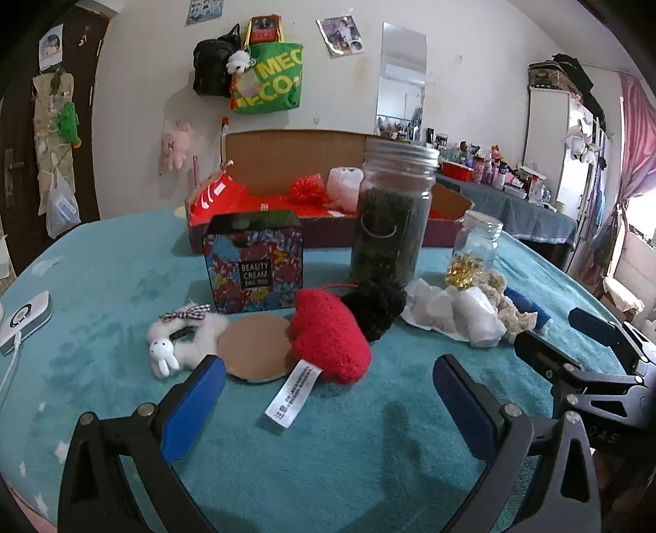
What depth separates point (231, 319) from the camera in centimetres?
17.7

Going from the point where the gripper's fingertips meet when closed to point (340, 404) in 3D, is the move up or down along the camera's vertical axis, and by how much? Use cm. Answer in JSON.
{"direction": "down", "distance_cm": 3.0}

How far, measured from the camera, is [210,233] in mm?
147

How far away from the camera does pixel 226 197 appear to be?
36.5 cm

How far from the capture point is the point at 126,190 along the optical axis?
107.1cm

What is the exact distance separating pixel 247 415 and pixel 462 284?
0.215 meters

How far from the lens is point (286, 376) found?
0.449 ft

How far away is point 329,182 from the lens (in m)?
0.395

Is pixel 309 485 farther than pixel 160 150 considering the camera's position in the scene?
No

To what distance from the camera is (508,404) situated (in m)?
0.063

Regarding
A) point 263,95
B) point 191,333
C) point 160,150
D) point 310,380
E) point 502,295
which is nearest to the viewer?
point 310,380

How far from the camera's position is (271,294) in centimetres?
18.3

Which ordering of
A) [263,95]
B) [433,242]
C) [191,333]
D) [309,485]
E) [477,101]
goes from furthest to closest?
[477,101]
[263,95]
[433,242]
[191,333]
[309,485]

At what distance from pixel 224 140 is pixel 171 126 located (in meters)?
1.041

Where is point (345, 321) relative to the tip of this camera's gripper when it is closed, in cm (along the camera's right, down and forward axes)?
(1.0, -1.4, 0.9)

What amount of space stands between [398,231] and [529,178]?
5.265 feet

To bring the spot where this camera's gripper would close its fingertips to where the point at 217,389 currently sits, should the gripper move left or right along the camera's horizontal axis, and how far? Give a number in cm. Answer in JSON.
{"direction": "left", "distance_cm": 5.0}

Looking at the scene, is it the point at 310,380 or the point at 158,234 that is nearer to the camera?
the point at 310,380

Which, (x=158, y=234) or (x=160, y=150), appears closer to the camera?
(x=158, y=234)

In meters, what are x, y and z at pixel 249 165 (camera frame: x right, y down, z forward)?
(-0.155, -0.234, 0.436)

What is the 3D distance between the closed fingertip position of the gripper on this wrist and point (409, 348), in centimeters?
6.5

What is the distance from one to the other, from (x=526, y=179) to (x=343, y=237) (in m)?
1.570

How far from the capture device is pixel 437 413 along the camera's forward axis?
11.9cm

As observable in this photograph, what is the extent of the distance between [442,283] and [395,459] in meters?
0.186

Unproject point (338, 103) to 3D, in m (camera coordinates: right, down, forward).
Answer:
(0.057, -0.968, 1.097)

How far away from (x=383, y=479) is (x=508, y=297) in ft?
0.695

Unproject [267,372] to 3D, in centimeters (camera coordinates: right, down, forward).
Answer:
(-3.4, 4.9, 13.2)
